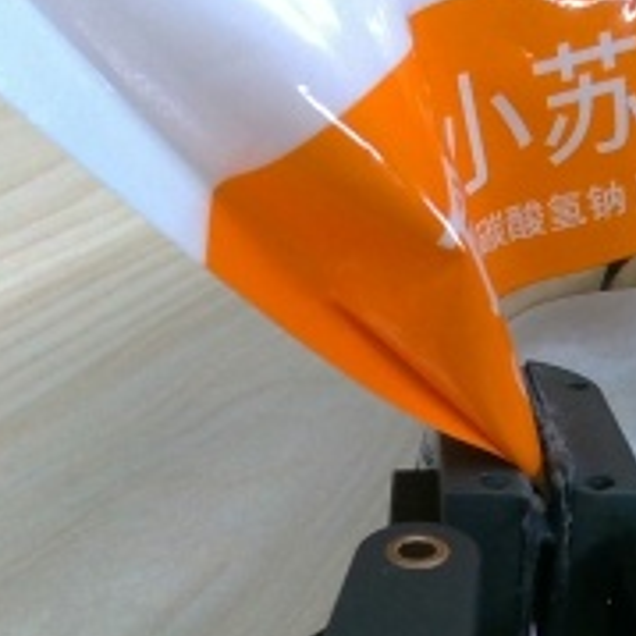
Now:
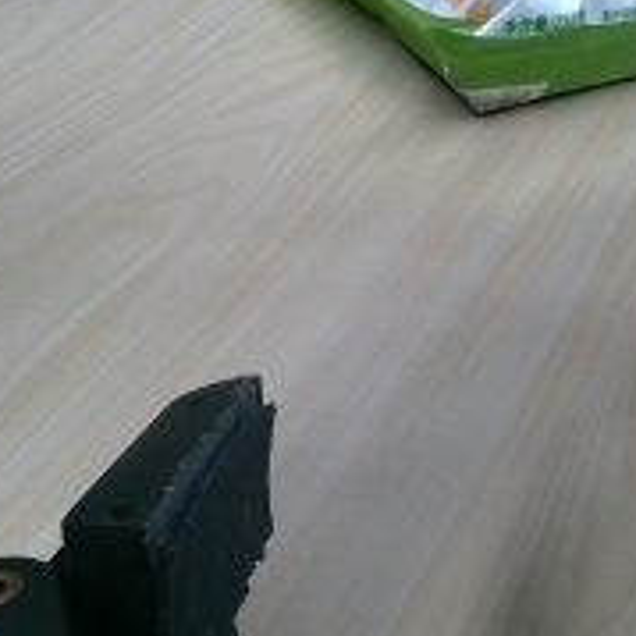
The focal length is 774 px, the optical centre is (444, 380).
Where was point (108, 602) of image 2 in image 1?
on the gripper
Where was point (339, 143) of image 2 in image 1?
hidden
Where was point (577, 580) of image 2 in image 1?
out of view
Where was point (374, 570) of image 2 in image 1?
out of view
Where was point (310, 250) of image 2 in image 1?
hidden
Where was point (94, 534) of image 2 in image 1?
on the gripper
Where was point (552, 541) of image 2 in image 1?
out of view
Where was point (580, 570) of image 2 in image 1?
out of view
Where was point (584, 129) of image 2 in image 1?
out of view
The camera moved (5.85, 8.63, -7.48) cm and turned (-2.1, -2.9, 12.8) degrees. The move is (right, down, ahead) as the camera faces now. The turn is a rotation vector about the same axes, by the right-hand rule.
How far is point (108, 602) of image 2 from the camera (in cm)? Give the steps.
In image 1: it moves with the camera, so can't triangulate
Depth: about 6.9 cm
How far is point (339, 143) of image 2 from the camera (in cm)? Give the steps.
In image 1: hidden, so can't triangulate
Depth: about 27.9 cm
